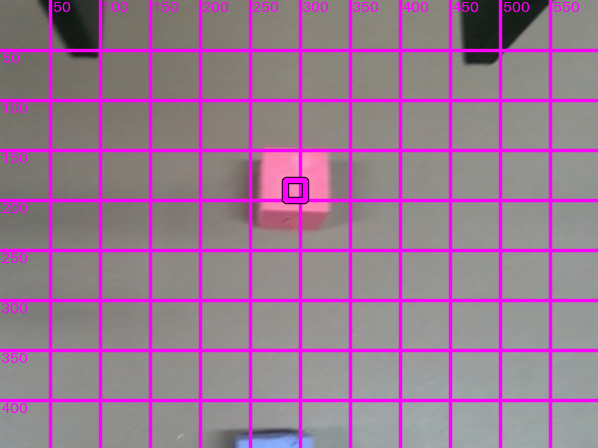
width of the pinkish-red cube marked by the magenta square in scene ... 0.065 metres.
